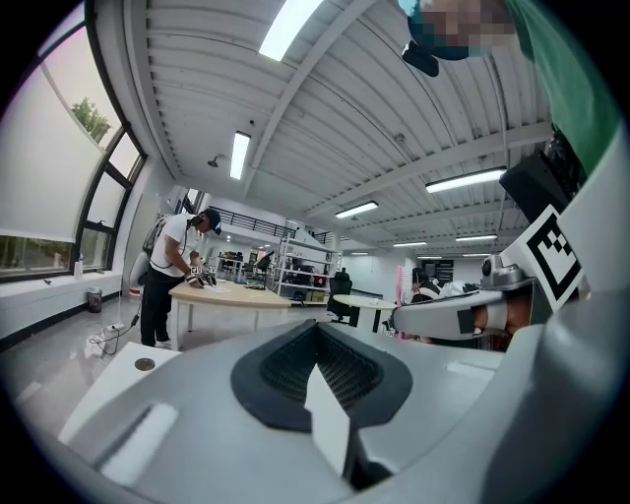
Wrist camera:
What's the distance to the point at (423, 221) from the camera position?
327.9 cm.

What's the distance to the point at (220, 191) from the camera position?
329.6 cm.

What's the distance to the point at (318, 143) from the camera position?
187.0 cm.

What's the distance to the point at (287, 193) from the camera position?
349.4 cm.

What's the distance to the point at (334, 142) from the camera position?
180.2 cm.

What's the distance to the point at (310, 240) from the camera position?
488.9 cm.

